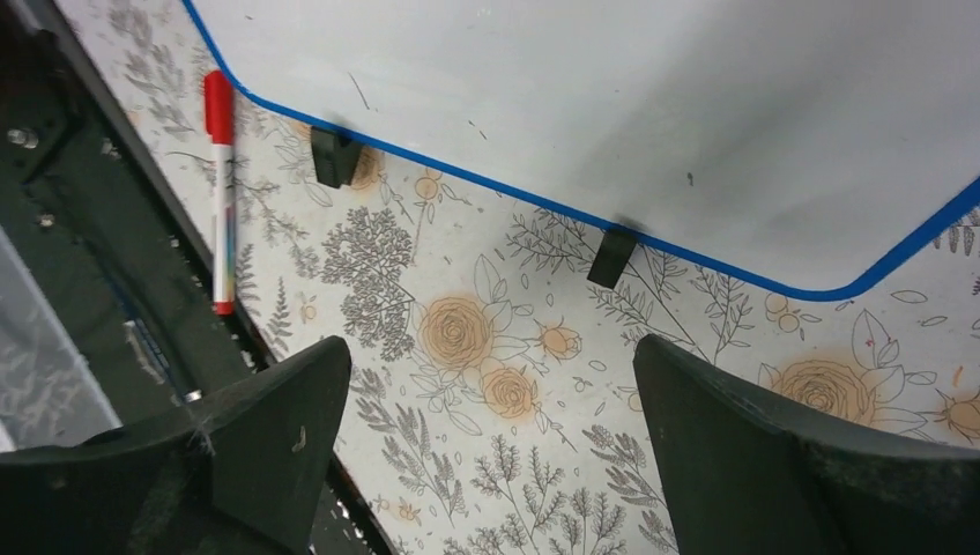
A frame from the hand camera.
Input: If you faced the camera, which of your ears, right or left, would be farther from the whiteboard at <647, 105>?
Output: Right
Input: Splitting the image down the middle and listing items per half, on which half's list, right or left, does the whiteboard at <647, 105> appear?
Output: Right
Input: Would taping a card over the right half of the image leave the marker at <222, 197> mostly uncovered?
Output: Yes
